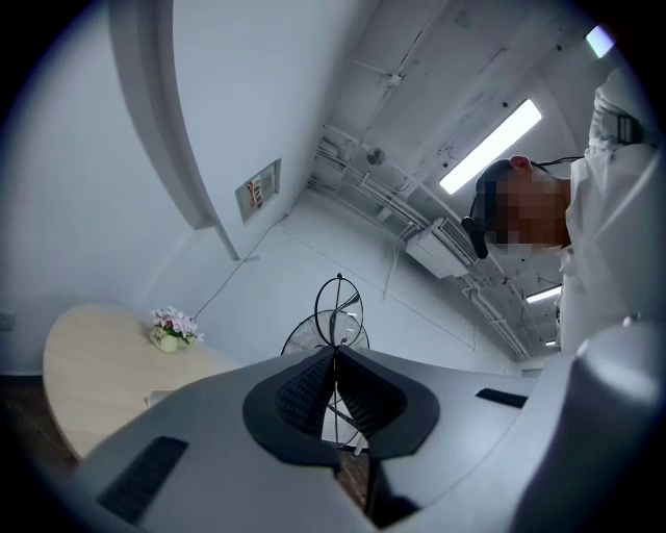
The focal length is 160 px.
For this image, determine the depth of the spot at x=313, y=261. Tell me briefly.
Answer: It's roughly 202 cm from the lens.
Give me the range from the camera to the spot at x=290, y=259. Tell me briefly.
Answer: Estimated at 194 cm.
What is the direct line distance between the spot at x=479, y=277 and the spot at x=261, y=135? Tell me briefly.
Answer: Close to 362 cm.
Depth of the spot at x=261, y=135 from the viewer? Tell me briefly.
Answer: Roughly 83 cm.
